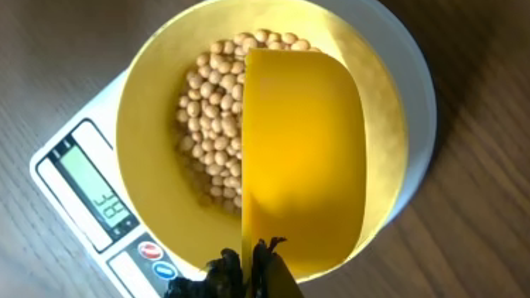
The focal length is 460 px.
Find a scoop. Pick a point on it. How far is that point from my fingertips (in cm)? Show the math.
Where the fingertips would meet: pixel (232, 294), depth ≈ 9.5 cm
Scoop: pixel (304, 129), depth ≈ 11.8 cm
Ahead = object depth - fingertip depth = 11.8 - 9.5 = 2.3 cm
Right of the fingertips ≈ 1.9 cm
Down from the fingertips ≈ -3.4 cm
Total distance = √(ahead² + right² + down²) = √(2.3² + 1.9² + (-3.4)²) = 4.5 cm
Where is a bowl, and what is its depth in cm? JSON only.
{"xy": [191, 226], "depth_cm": 21.2}
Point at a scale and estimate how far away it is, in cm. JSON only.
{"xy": [75, 175], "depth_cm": 27.3}
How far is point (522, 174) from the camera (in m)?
0.242
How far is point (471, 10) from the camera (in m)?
0.237
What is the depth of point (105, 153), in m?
0.264
